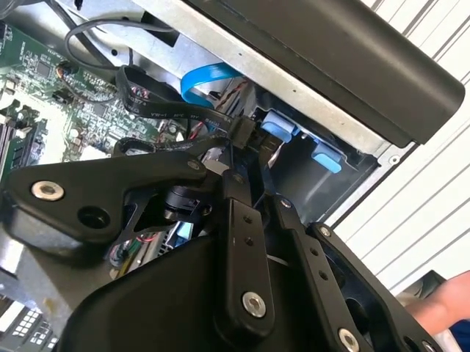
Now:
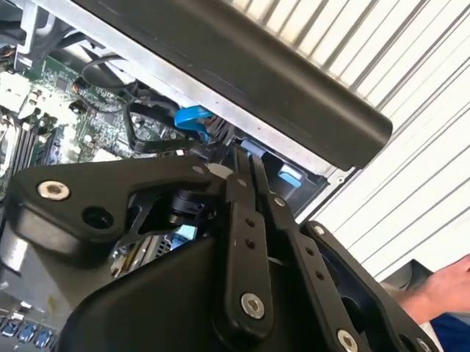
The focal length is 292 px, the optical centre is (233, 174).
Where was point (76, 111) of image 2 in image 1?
[61, 100]
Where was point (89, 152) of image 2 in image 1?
[76, 150]
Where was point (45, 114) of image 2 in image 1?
[25, 107]
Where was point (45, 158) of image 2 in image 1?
[24, 157]
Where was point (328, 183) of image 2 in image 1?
[378, 165]
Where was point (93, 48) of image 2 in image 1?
[77, 10]
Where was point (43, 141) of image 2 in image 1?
[22, 136]
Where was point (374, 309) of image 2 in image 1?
on the gripper
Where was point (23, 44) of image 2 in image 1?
out of view
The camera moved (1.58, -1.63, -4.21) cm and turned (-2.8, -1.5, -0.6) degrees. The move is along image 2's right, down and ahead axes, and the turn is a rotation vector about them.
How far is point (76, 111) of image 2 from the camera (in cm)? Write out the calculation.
Same point in image 1: (61, 100)
Lens distortion: small
With the camera's turn undone = (61, 100) rotated by (2.8, 1.5, 0.6) degrees = (70, 84)
Shift in y = 84 − 111 = -27 px
Pixels from centre = 84 − 174 = -90 px
Depth = (focal length × move down − pixels from centre × move ahead) / shift = (292 × (-1.63) − (-90) × (-4.21)) / (-27) = (-475.96 − 378.9) / (-27) = -854.86 / (-27) = 31.7 cm
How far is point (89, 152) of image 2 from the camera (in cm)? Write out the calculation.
Same point in image 1: (76, 150)
Lens distortion: small
With the camera's turn undone = (76, 150) rotated by (2.8, 1.5, 0.6) degrees = (85, 134)
Shift in y = 134 − 152 = -18 px
Pixels from centre = 134 − 174 = -40 px
Depth = (focal length × move down − pixels from centre × move ahead) / shift = (292 × (-1.63) − (-40) × (-4.21)) / (-18) = (-475.96 − 168.4) / (-18) = -644.36 / (-18) = 35.8 cm
